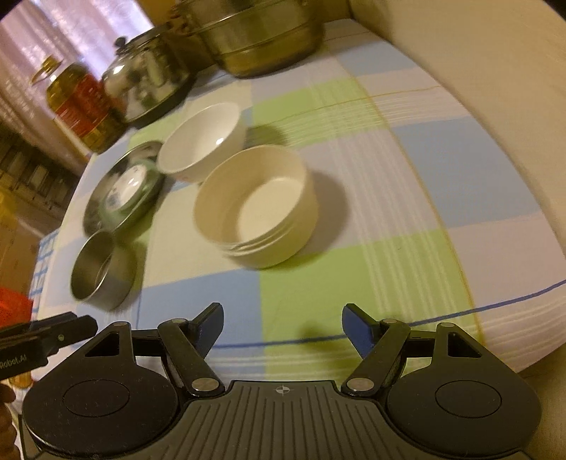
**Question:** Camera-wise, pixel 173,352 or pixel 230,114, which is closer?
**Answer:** pixel 173,352

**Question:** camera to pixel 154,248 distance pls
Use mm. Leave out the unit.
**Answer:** 329

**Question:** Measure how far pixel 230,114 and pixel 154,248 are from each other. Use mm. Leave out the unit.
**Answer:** 205

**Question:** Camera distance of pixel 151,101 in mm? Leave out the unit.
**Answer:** 514

